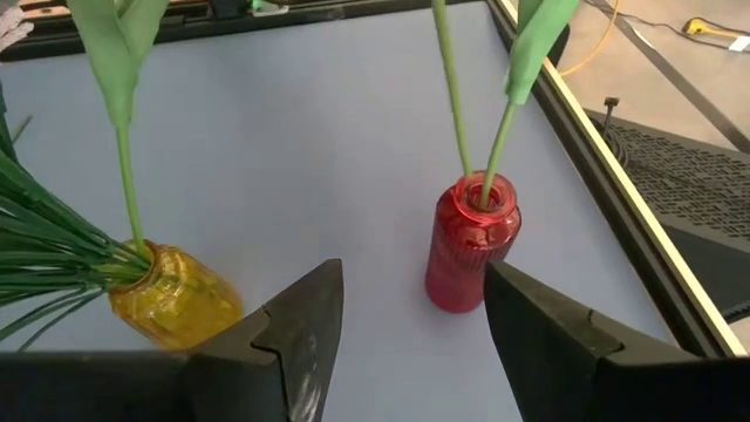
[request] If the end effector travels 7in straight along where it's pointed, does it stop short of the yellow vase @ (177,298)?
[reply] no
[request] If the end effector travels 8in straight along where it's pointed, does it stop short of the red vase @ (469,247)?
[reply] no
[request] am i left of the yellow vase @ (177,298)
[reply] no
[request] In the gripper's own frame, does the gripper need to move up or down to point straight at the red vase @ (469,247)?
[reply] For pointing at the red vase @ (469,247), the required vertical shift in the end effector's frame is down.
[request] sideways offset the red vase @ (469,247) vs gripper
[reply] For the red vase @ (469,247): 4.3cm to the right.
